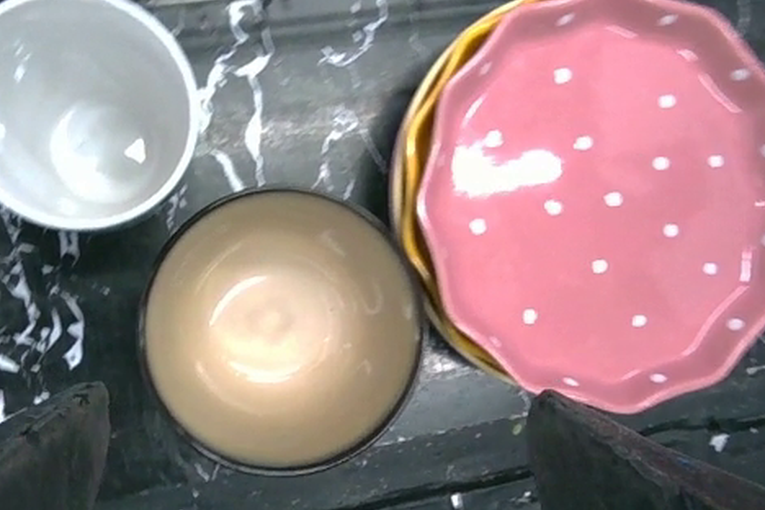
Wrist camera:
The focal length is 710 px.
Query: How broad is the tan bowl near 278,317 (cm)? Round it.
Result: 12
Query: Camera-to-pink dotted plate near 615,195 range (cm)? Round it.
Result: 34
